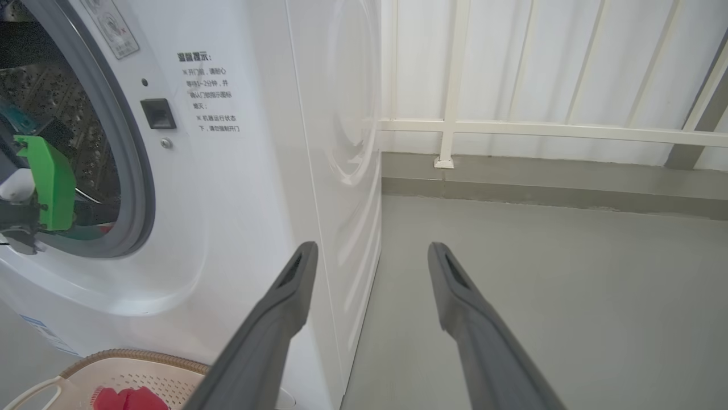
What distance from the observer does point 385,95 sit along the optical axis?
3.621ft

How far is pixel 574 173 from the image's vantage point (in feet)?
3.39

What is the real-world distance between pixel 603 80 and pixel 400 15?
753 mm

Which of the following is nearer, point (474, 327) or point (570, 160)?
point (474, 327)

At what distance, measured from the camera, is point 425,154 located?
3.982ft

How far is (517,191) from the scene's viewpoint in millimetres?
994

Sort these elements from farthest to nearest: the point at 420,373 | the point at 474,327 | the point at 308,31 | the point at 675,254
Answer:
the point at 675,254
the point at 420,373
the point at 308,31
the point at 474,327

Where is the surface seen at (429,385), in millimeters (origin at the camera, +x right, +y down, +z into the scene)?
(116, 279, 501)

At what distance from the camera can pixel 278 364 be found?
0.234 ft

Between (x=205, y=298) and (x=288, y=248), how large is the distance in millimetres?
138

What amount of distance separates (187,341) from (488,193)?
3.257 feet

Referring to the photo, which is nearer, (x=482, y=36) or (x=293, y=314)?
(x=293, y=314)

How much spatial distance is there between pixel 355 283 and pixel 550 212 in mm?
837

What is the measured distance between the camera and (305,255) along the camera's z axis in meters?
0.10

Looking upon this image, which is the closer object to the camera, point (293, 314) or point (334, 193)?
point (293, 314)

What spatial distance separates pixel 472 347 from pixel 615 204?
1.21 metres

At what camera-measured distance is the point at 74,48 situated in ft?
0.61

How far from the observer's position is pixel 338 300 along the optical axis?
37.5cm

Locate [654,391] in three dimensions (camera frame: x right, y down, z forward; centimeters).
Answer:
(51.2, 28.4, 46.4)

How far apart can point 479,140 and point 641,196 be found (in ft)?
1.92

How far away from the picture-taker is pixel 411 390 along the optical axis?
0.49 metres

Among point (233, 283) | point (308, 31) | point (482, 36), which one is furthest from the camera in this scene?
point (482, 36)

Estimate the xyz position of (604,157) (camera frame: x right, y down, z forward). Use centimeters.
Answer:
(96.9, -29.5, 109.7)
